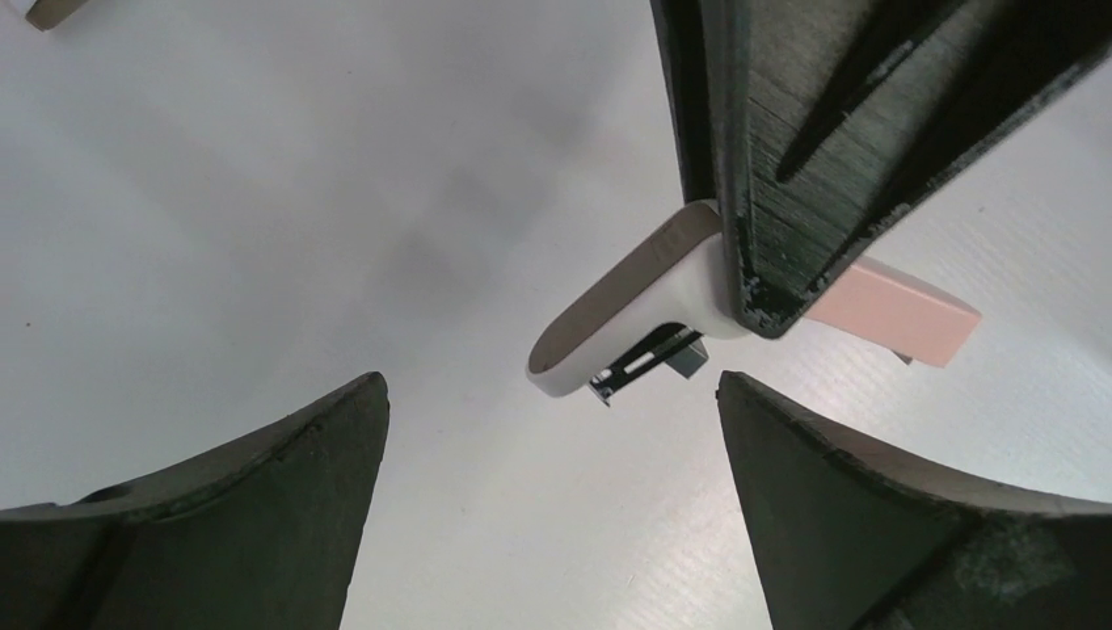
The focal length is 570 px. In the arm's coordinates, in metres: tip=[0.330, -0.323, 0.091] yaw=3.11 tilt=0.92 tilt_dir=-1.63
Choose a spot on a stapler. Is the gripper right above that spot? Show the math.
Stapler: pixel (635, 324)
Spot straight below the gripper: (552, 385)
Offset right in the picture ≈ 0.018 m
Offset up in the picture ≈ 0.016 m
Picture right, in the arm's axes = (cos(yaw), sin(yaw)) = (cos(3.11), sin(3.11)) = (-1.000, 0.032)
Picture up, in the arm's axes = (-sin(yaw), cos(yaw)) = (-0.032, -1.000)
Move = offset right × picture right + offset up × picture up = 0.018 × (-1.000, 0.032) + 0.016 × (-0.032, -1.000) = (-0.019, -0.015) m
New position = tip + move = (0.330, -0.323) + (-0.019, -0.015) = (0.311, -0.338) m
Distance to move = √((-0.019)² + (-0.015)²) = 0.024 m
Lined up (within 0.02 m)? 0.024 ≥ 0.02, so no
